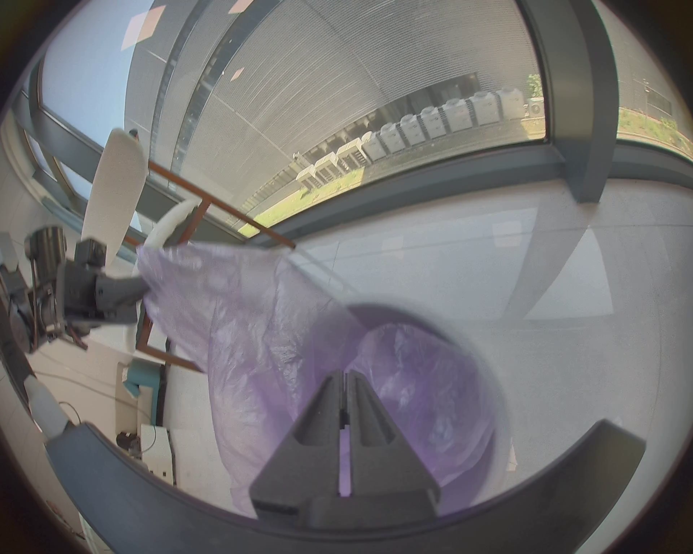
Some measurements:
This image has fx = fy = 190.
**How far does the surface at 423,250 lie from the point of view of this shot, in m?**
0.395 metres

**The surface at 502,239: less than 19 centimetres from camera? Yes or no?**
No

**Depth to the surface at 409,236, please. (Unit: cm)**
43.1 centimetres

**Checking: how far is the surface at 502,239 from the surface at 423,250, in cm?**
16.6 centimetres

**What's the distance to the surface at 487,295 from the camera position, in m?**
0.282 metres

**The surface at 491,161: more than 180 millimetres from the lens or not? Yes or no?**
Yes

